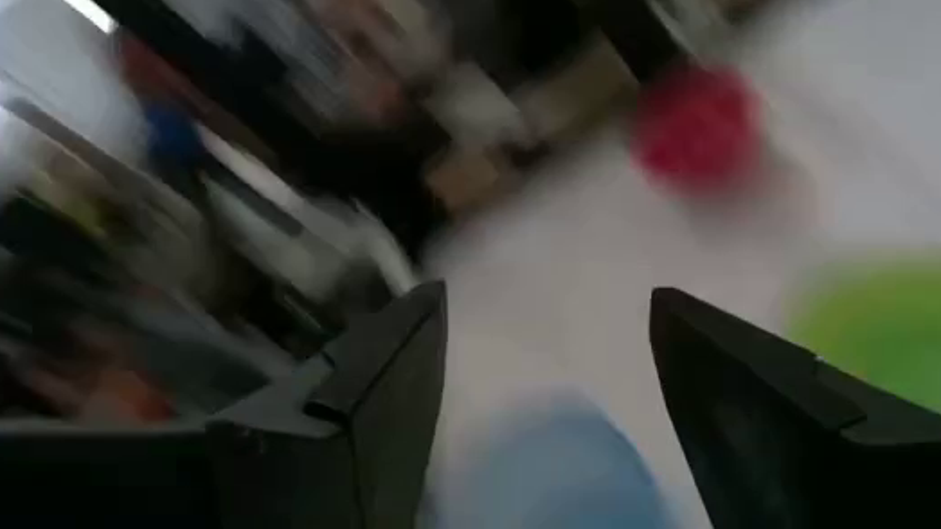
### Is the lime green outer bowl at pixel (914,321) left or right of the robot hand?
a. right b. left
a

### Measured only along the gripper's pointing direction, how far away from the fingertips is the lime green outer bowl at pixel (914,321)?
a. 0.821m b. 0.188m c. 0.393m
b

